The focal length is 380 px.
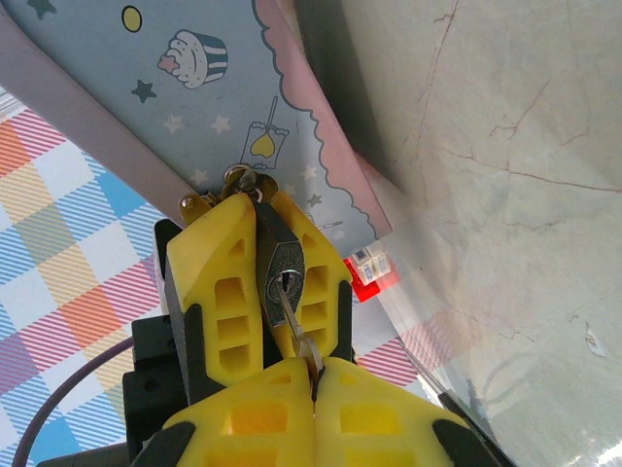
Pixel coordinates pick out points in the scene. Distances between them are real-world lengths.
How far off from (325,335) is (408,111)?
0.086 metres

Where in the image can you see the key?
(296, 336)

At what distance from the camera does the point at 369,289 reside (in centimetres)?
51.2

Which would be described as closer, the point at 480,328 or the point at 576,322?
the point at 576,322

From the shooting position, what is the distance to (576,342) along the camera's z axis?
0.364 ft

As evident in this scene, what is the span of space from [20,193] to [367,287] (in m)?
0.652

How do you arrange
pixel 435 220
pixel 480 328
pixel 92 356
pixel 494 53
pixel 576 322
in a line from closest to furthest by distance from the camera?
pixel 494 53 → pixel 576 322 → pixel 435 220 → pixel 480 328 → pixel 92 356

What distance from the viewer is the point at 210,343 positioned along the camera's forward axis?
0.120 meters

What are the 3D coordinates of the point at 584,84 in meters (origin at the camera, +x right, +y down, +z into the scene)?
(0.047, -0.025, 0.064)

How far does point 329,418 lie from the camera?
64mm

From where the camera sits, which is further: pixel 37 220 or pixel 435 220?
pixel 37 220

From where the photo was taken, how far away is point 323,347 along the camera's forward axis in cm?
13.8

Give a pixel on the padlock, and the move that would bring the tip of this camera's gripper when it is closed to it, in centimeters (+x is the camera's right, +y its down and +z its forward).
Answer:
(282, 272), offset (-0.9, -2.3, 2.8)

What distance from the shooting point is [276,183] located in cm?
15.1

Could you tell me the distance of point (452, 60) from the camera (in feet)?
0.311

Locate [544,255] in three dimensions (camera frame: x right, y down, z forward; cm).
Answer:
(6.5, 0.6, 10.3)

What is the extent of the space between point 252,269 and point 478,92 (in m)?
0.082

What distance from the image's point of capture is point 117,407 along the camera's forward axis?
0.691 m

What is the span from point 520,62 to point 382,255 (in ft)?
0.947
